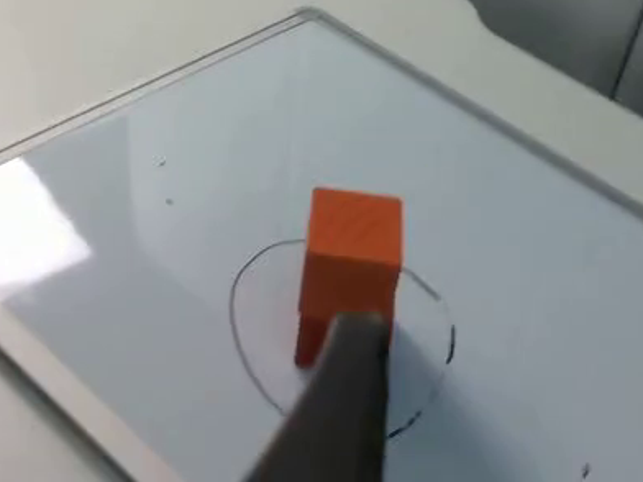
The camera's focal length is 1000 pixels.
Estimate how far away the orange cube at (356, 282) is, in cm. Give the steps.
Actual size: about 4.7 cm
Endpoints: (302, 276), (395, 287)
Size in the image = sqrt((395 - 302)^2 + (287 - 276)^2) = 94 px
Distance = focal length * actual size / size in the image = 1000 * 4.7 / 94 = 50.0 cm
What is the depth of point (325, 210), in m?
0.514
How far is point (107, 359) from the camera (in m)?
0.545
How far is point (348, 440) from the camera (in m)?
0.087
